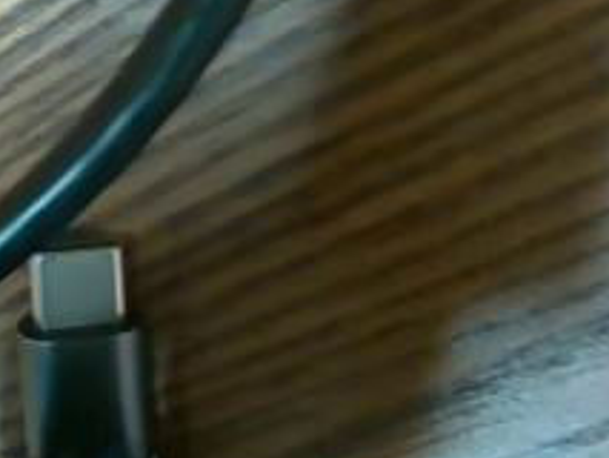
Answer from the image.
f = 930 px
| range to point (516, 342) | 8.4 cm |
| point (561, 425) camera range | 8.8 cm |
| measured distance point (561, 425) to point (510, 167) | 2.5 cm |
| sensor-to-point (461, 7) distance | 7.0 cm |
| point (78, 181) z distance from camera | 7.5 cm |
